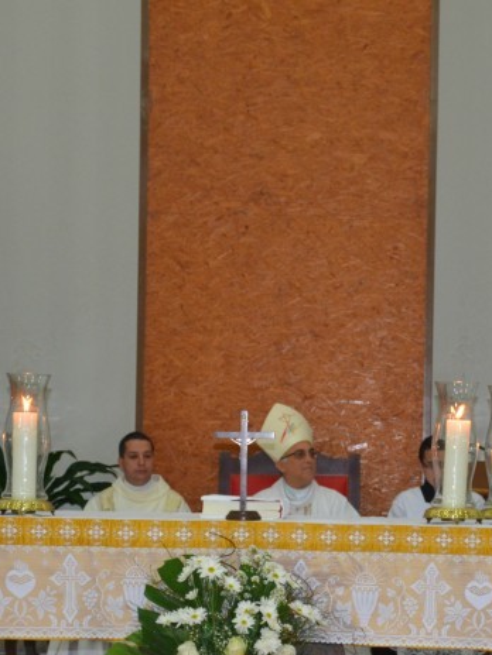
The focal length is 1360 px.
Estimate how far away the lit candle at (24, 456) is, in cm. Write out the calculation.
Edges: (26, 397), (24, 502)
Real size ≈ 37.9 cm
Size in the image = √((26 − 24)² + (502 − 397)²) = 105 px
Distance = focal length × real size ÷ size in the image = 1360 × 37.9 ÷ 105 = 490.9 cm
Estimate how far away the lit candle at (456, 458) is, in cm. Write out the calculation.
Edges: (458, 403), (454, 512)
Real size ≈ 37.2 cm
Size in the image = √((458 − 454)² + (512 − 403)²) = 109 px
Distance = focal length × real size ÷ size in the image = 1360 × 37.2 ÷ 109 = 464.1 cm
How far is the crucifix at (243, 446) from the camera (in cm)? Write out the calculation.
Edges: (245, 409), (228, 520)
Real size ≈ 39.7 cm
Size in the image = √((245 − 228)² + (520 − 409)²) = 112 px
Distance = focal length × real size ÷ size in the image = 1360 × 39.7 ÷ 112 = 482.1 cm
